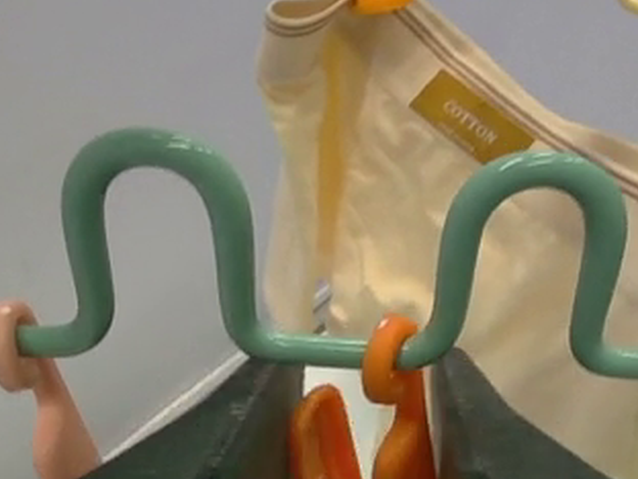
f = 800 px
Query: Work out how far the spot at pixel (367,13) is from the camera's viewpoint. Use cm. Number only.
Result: 31.5
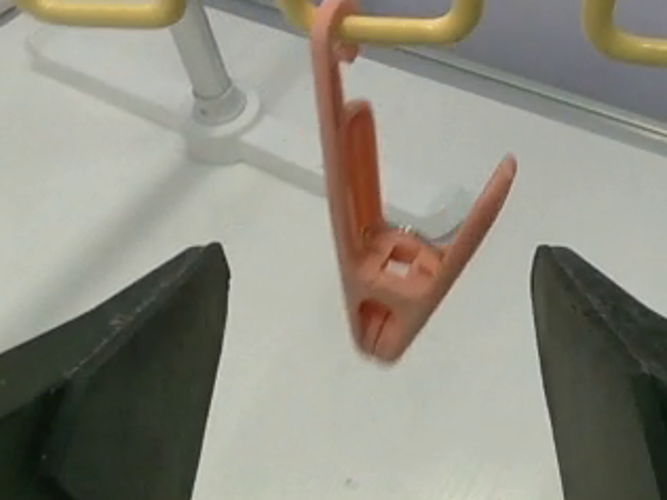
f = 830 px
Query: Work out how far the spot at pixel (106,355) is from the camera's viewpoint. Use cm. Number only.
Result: 9.9
